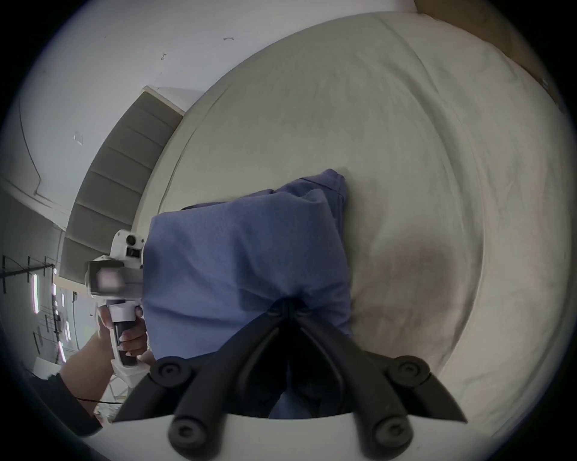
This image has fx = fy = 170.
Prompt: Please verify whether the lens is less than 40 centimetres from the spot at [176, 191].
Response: Yes.

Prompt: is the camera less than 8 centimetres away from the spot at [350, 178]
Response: No.

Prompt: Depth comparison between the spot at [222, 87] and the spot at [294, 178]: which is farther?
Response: The spot at [222, 87].

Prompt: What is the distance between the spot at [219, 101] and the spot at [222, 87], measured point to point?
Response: 20.4 centimetres.

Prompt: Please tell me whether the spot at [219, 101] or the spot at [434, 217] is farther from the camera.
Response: The spot at [219, 101].

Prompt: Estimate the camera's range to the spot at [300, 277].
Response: 9.2 centimetres.

